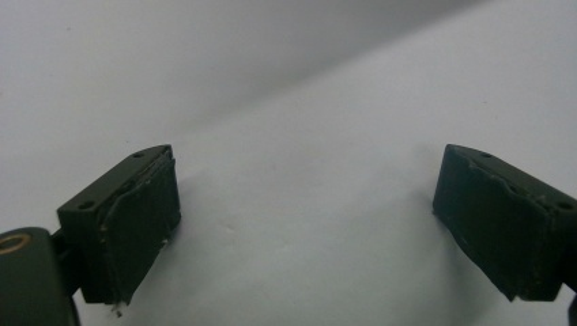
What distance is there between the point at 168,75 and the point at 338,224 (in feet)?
0.31

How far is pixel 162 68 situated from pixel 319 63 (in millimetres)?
68

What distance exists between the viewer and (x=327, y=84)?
123 millimetres

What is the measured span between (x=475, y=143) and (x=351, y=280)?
7.0cm

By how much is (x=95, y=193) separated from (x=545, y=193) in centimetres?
9.6

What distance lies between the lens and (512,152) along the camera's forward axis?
0.11 metres

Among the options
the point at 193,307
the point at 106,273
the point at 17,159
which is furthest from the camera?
the point at 17,159

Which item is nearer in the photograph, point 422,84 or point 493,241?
point 493,241

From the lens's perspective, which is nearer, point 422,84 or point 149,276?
point 149,276

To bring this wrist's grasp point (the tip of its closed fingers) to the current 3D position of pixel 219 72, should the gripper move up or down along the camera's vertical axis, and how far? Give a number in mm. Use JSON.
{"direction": "up", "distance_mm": 34}

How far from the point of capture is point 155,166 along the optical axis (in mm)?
79

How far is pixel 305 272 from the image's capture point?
0.09m

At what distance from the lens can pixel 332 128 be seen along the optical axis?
114 mm

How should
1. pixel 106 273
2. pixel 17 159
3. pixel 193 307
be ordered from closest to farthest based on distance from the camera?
1. pixel 106 273
2. pixel 193 307
3. pixel 17 159

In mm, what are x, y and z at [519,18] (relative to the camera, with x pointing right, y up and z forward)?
(108, 68, 137)

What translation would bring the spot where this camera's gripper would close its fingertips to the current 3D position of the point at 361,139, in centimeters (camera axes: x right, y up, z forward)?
(2.3, 0.4, 0.5)

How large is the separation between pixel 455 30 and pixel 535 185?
0.10 m

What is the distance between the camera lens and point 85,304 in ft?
0.27

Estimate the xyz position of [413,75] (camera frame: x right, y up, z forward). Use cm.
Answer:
(5.3, 3.7, 12.4)

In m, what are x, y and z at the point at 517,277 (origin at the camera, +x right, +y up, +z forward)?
(0.050, -0.025, 0.064)

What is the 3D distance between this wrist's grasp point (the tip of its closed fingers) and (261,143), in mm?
16

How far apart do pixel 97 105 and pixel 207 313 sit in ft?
0.30

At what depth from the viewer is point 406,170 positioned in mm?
107

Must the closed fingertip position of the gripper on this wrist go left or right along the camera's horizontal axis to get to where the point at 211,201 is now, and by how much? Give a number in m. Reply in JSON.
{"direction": "left", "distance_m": 0.032}

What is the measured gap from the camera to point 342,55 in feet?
0.42

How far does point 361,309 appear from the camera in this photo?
3.51 inches

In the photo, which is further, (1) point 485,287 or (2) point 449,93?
(2) point 449,93
